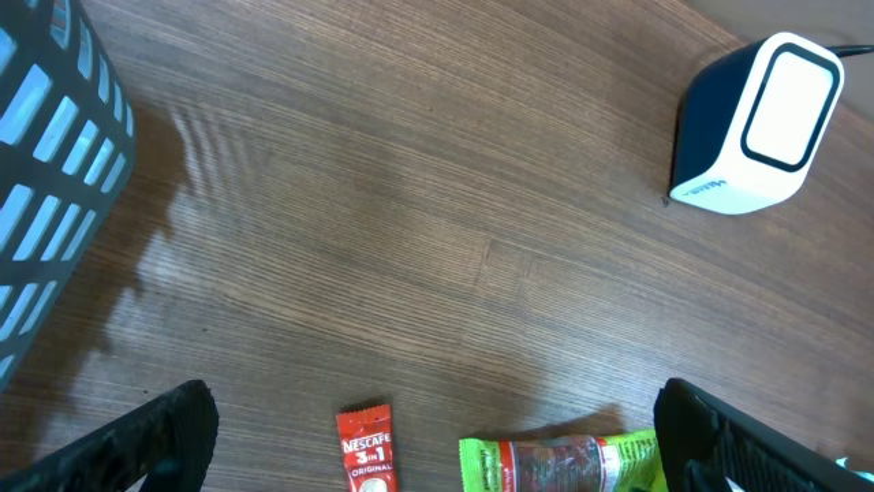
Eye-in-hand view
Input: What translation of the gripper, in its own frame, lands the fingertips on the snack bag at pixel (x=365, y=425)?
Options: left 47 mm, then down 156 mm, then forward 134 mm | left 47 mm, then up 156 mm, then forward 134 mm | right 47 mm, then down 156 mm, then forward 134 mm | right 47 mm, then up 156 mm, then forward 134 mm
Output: left 47 mm, then down 156 mm, then forward 134 mm
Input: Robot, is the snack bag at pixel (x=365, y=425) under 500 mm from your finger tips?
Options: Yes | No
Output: Yes
